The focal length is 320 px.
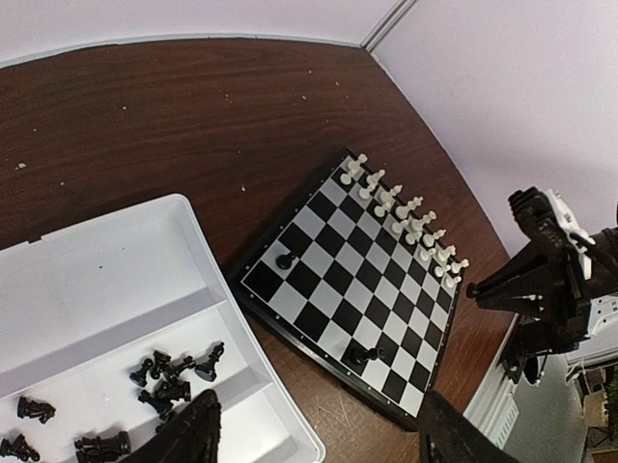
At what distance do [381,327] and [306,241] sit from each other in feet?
0.429

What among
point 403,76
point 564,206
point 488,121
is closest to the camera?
point 564,206

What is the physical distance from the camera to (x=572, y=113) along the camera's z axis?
0.490 m

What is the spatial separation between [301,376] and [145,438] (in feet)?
0.528

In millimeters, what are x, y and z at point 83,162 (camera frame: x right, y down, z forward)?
(-240, -80, 270)

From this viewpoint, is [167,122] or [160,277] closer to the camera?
[160,277]

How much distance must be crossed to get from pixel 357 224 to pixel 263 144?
16.0 centimetres

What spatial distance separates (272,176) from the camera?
0.391 meters

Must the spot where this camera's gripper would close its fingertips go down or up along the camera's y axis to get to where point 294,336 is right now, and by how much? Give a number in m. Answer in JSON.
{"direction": "down", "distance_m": 0.039}

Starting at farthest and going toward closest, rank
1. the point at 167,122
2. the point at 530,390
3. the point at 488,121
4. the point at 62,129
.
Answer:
the point at 488,121 → the point at 530,390 → the point at 167,122 → the point at 62,129

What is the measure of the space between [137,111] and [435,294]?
0.455 m

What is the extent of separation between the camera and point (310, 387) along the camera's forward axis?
30.4 cm

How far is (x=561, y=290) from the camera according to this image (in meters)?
0.214

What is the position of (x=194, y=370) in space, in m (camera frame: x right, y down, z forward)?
(-0.105, 0.112, 0.251)

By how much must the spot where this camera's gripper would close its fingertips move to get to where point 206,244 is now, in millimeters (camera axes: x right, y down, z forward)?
(-96, -49, 175)

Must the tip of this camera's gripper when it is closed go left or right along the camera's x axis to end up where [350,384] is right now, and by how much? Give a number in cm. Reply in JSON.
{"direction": "right", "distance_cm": 3.3}

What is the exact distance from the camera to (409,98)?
0.757 m

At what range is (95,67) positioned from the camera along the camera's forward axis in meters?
0.315

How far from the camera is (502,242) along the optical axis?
2.201 feet

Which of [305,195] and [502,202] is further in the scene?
[502,202]

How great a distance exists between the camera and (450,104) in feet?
2.250

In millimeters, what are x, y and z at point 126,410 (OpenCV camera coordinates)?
(-154, 138, 207)

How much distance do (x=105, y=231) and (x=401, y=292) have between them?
13.25 inches

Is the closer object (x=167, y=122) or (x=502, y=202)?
(x=167, y=122)

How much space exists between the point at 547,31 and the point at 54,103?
844 millimetres

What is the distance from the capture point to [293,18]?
0.535 metres

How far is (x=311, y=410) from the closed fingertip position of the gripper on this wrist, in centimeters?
23.1
